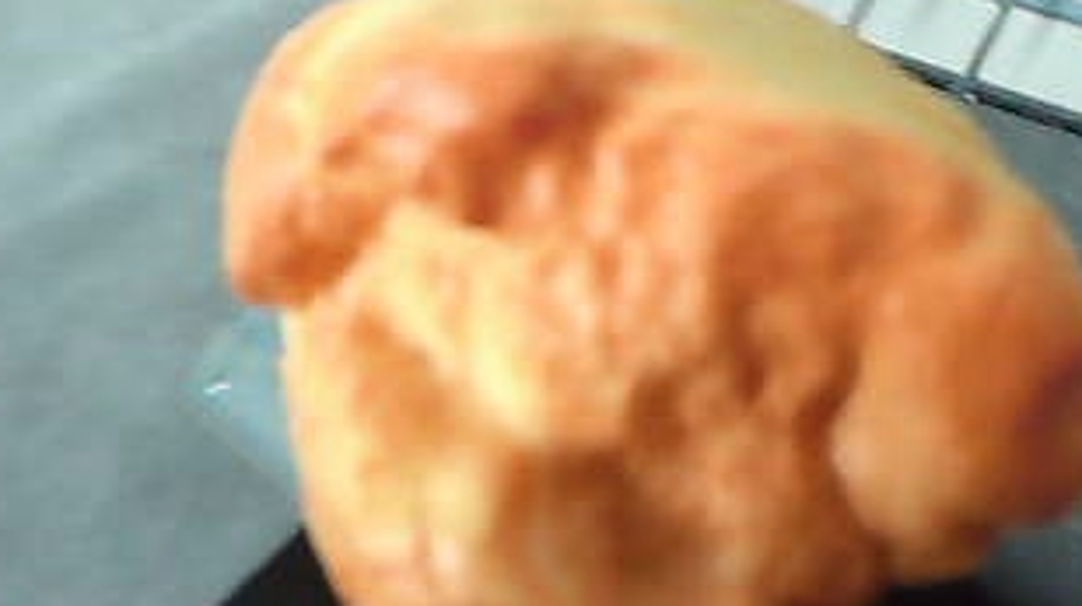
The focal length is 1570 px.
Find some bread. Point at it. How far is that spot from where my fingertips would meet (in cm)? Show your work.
Where the fingertips would meet: at (608, 454), depth ≈ 12.3 cm
Bread: at (695, 341), depth ≈ 7.8 cm
Forward = object depth − fingertip depth = 7.8 − 12.3 = -4.5 cm
Right of the fingertips ≈ 0.4 cm
Down from the fingertips ≈ -1.6 cm
Total distance = √(forward² + right² + down²) = √((-4.5)² + 0.4² + (-1.6)²) = 4.8 cm
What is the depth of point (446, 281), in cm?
8.1
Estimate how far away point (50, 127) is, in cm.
51.8
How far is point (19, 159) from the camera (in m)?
0.519
